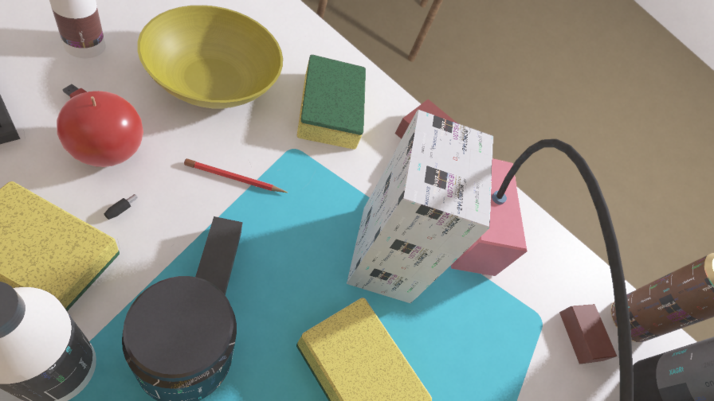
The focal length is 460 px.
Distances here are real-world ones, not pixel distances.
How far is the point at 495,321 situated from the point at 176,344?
0.329 m

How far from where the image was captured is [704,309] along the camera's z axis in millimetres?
445

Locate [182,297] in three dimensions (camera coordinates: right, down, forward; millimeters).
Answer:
(-124, 69, 329)

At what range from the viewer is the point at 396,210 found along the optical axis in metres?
0.351

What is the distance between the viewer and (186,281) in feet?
1.100

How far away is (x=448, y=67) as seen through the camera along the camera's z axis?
1836 mm

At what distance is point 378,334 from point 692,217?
1823mm

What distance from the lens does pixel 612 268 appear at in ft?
0.895

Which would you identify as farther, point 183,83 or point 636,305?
point 183,83

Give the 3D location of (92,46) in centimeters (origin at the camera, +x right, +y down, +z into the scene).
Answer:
(-30.1, -17.6, 52.8)

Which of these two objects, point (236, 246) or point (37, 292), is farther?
point (236, 246)

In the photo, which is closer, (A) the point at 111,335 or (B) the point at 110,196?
(A) the point at 111,335

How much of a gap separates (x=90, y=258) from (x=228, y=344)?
0.160m

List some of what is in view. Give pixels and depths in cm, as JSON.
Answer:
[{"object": "box", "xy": [424, 208], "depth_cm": 34.2}, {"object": "jar", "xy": [180, 339], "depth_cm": 31.4}, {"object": "sponge", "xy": [332, 103], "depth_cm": 55.5}, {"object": "bowl", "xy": [209, 56], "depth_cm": 58.3}]

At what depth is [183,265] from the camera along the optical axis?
0.438 m

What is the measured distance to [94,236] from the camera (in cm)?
40.2

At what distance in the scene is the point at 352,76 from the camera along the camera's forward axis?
58.9 cm

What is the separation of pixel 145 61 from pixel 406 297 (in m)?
0.378
